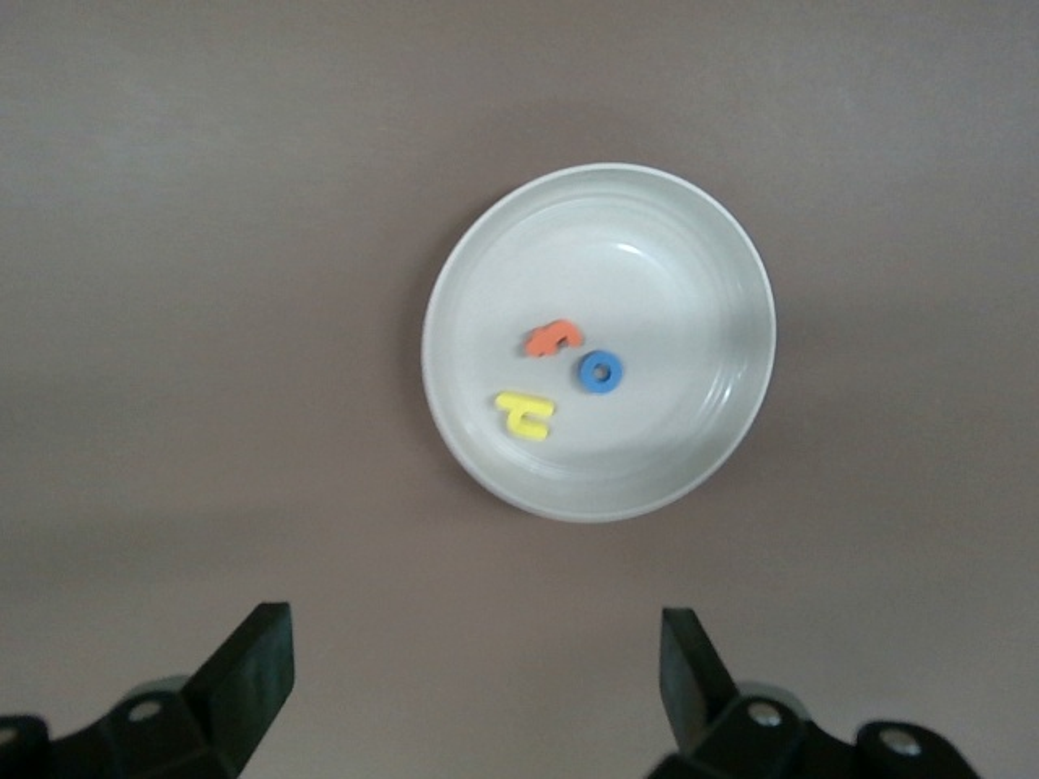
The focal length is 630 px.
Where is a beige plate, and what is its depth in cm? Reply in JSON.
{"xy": [689, 268], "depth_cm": 35.8}
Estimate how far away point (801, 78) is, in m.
0.347
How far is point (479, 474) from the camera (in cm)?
35.2
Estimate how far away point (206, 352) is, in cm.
34.3
